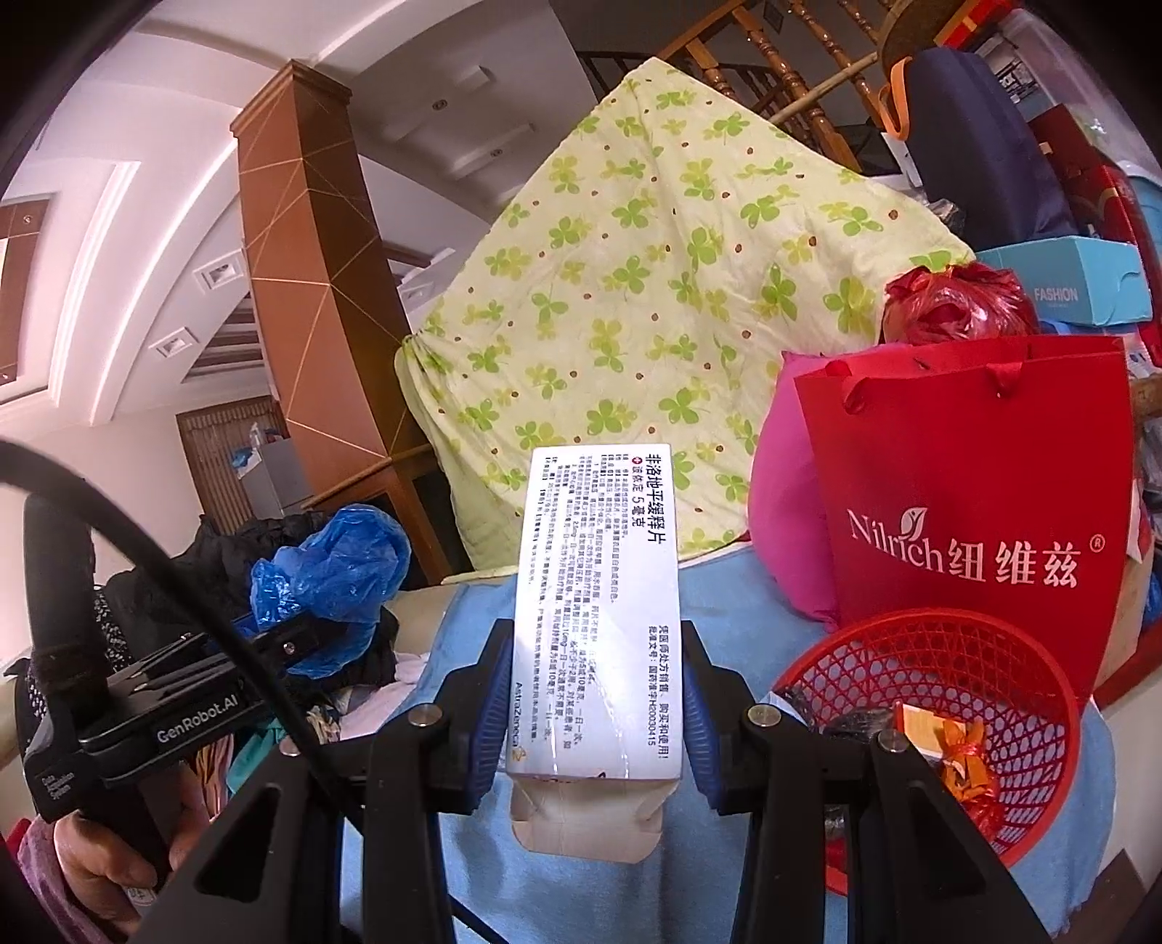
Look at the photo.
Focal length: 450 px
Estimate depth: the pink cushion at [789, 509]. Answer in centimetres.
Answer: 55.8 cm.
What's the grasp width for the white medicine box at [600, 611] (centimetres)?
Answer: 4.2 cm.
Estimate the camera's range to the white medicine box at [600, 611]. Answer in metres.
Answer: 0.111 m.
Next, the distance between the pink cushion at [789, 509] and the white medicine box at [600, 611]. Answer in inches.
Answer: 20.5 in.
